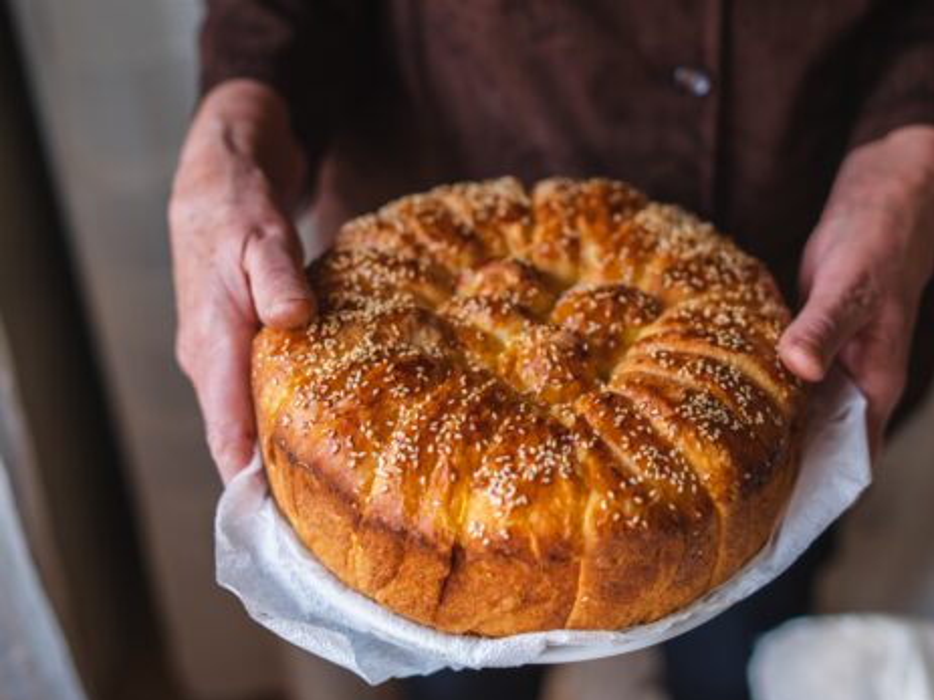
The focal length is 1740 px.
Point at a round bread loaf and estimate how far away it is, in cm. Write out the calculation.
Position in the image: (531, 406)
Edge pixels: (257, 414), (801, 402)
Size in pixels = sqrt((801 - 257)^2 + (414 - 402)^2) = 544 px
True size: about 26.0 cm
Distance from the camera = focal length * true size / size in pixels = 1740 * 26.0 / 544 = 83.2 cm
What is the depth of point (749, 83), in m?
1.012
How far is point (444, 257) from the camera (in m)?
0.908
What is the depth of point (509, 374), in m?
0.852
